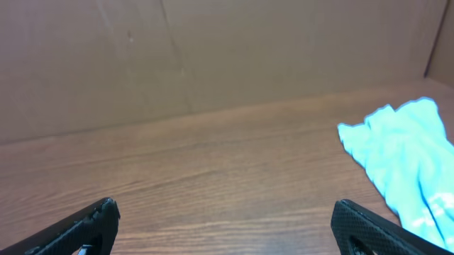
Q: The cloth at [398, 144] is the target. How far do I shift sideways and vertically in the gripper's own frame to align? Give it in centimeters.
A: 31.2 centimeters right and 13.1 centimeters down
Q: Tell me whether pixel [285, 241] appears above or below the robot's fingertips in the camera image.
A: below
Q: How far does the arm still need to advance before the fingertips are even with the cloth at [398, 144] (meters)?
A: 0.293 meters
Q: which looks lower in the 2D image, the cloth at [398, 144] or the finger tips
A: the finger tips
